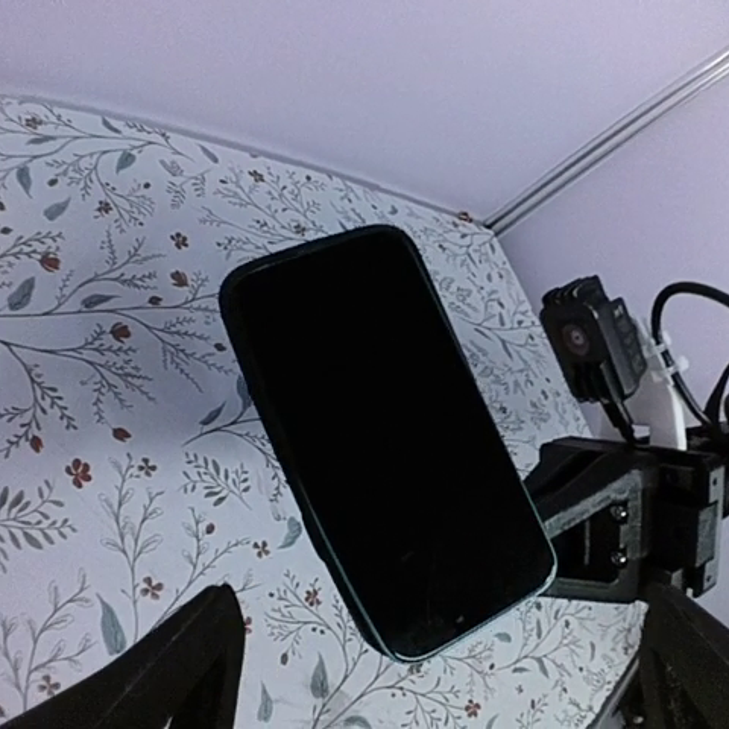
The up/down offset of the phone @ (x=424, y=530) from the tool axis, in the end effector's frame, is 3.6 cm down.
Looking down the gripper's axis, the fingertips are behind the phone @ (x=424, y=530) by 6.2 cm.
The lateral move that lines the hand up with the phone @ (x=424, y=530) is 0.5 cm to the left.
